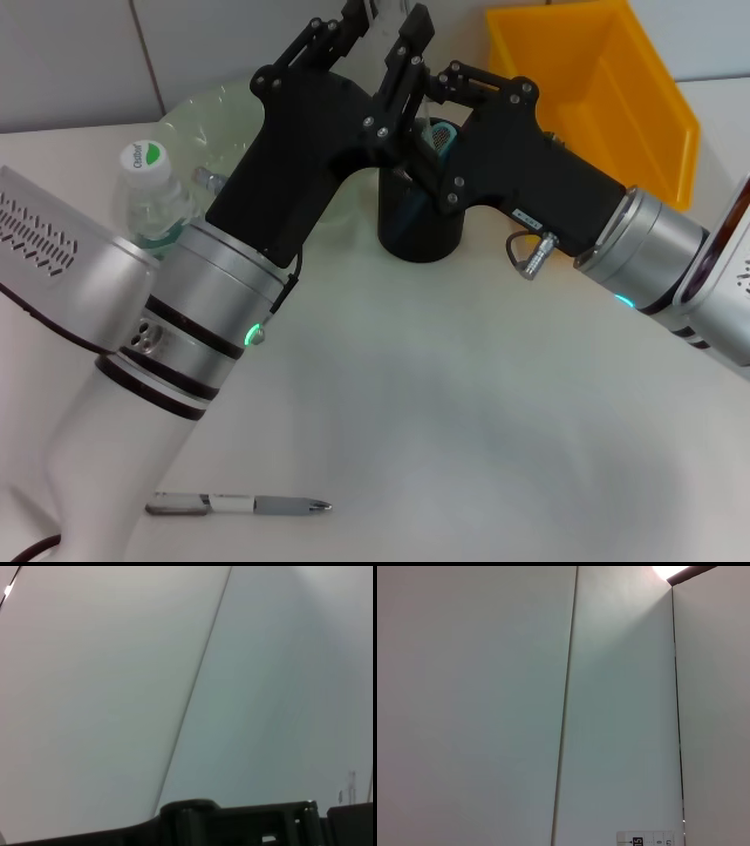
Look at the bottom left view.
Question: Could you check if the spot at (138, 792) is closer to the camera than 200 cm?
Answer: yes

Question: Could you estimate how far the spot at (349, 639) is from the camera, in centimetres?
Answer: 70.6 cm

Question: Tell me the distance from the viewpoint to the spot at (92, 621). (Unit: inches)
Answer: 34.6 in

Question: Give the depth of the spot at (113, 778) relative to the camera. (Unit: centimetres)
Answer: 83.2 cm

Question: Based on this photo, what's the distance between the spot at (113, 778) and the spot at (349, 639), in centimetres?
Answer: 44.8 cm

